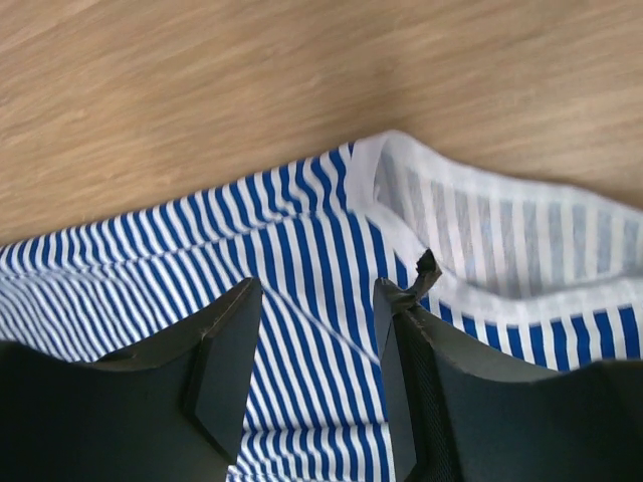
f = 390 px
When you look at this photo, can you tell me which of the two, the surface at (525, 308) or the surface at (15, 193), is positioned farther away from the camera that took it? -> the surface at (15, 193)
